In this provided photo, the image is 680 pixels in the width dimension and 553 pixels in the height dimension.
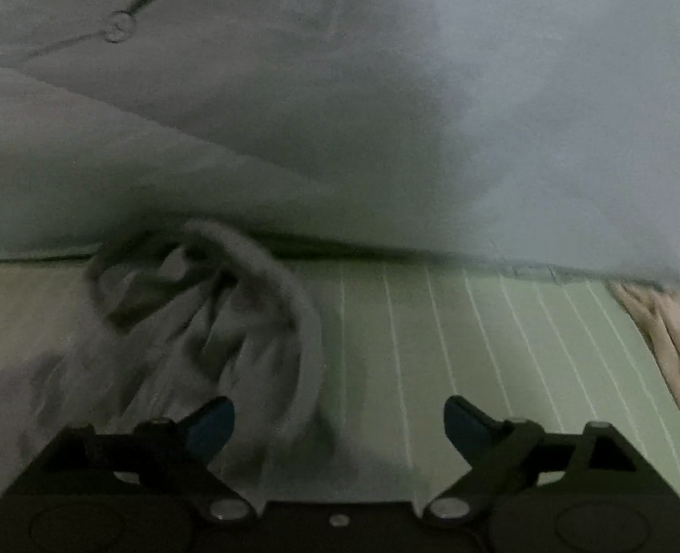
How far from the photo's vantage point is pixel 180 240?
0.948 ft

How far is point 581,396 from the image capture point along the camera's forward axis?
0.238m

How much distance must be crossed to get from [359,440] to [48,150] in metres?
0.325

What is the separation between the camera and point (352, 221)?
0.965ft

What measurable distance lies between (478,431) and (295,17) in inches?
9.48

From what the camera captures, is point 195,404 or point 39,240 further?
point 39,240

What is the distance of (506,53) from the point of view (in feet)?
0.681

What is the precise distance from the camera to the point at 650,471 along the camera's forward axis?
53 millimetres

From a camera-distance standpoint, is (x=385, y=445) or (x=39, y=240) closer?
(x=385, y=445)

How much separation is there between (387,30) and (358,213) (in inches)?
5.46

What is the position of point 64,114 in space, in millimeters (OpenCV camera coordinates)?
(-212, -132, 219)

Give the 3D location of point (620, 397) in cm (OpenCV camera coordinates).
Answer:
(22.8, 9.2, 23.6)

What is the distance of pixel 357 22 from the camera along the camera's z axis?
20.1 cm

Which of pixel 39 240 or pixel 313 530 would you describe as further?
pixel 39 240

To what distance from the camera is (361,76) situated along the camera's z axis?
221 millimetres

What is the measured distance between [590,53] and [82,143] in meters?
0.387

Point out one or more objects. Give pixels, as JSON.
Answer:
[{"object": "hood", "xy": [213, 322]}]

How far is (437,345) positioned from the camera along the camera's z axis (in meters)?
0.276
